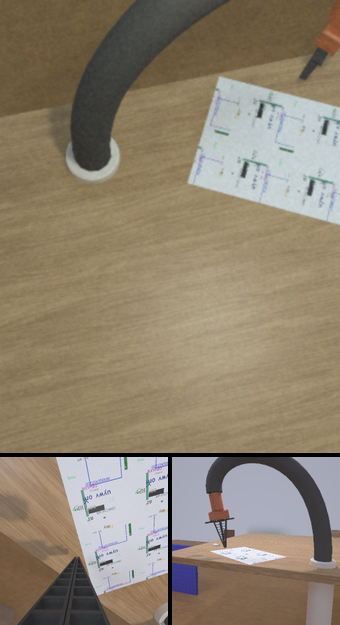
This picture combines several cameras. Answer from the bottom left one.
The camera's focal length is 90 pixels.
Relative to the camera, pixel (42, 518) sits at a depth of 6 inches.
Comparing pixel (120, 581) with pixel (37, 503), the nearer to the camera is pixel (37, 503).
Seen from the camera, pixel (105, 596) lies at a depth of 9 inches.
The camera's distance to pixel (21, 536) comes out to 6 inches.
Seen from the camera, pixel (11, 515) lies at a depth of 5 inches.
The straight-line distance between pixel (21, 536) and pixel (120, 581) is 9 inches.
In camera coordinates, pixel (51, 466) has a depth of 5 inches.
